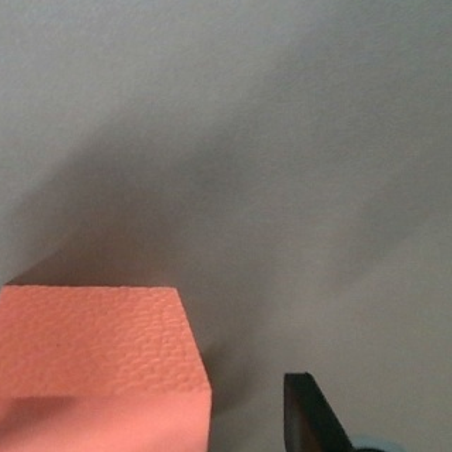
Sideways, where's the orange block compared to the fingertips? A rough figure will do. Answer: My estimate is 6 mm left.
